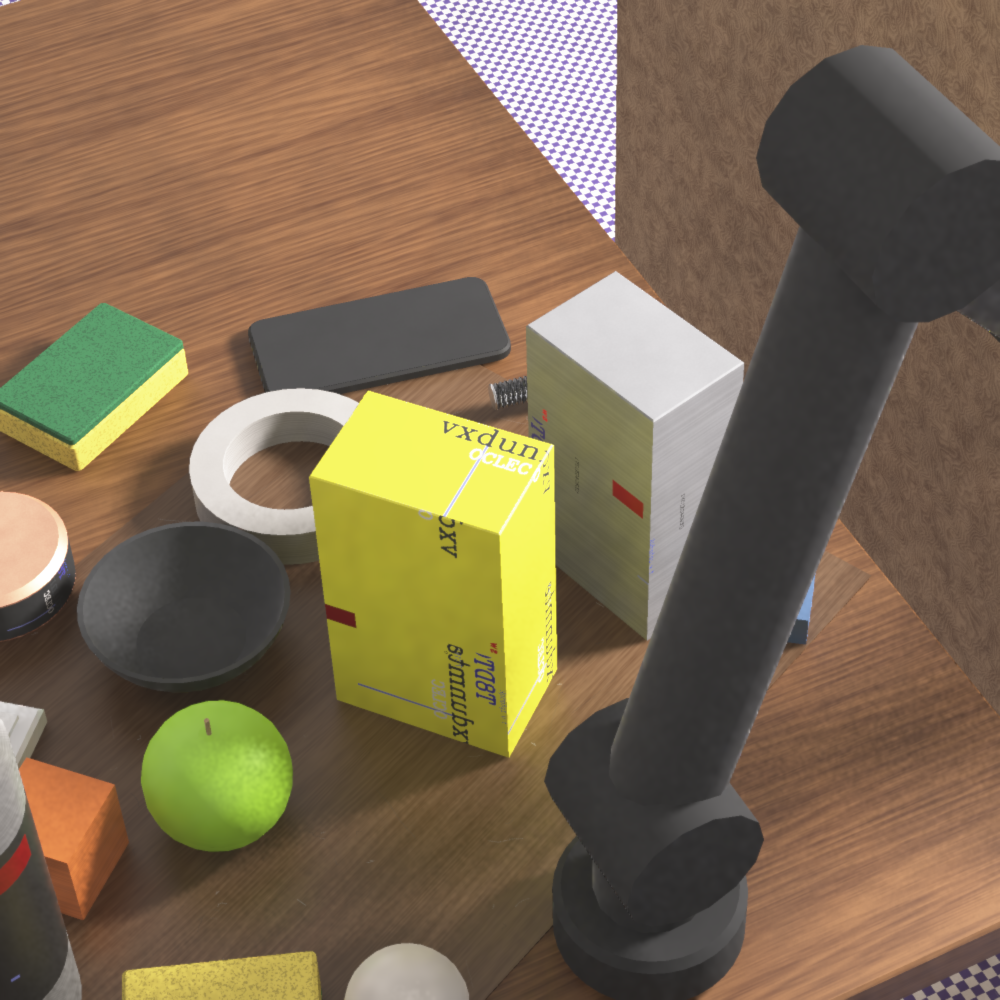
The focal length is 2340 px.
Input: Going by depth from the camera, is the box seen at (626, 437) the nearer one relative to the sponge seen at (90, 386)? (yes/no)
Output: Yes
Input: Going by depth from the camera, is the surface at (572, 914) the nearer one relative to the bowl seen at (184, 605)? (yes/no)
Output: Yes
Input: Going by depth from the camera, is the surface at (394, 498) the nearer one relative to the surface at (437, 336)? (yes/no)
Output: Yes
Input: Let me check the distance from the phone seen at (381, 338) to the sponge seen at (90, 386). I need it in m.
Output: ~0.17 metres
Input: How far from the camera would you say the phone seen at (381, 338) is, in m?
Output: It's roughly 1.38 metres from the lens.
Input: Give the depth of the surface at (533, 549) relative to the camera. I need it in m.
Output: Maybe 1.11 metres.
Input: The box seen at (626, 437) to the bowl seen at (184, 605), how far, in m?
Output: About 0.27 metres.
